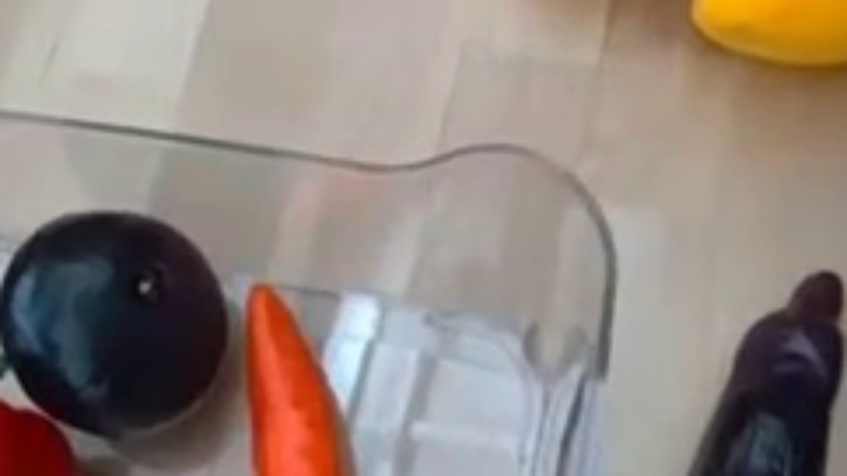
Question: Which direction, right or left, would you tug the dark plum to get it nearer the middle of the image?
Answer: right

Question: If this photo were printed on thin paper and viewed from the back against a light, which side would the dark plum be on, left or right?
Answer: right

